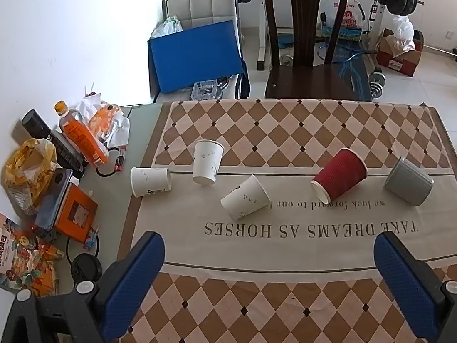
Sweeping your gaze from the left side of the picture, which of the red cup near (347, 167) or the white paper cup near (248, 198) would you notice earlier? the white paper cup
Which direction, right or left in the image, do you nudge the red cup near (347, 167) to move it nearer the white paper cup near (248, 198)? left
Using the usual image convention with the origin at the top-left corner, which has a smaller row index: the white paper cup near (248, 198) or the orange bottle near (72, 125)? the orange bottle
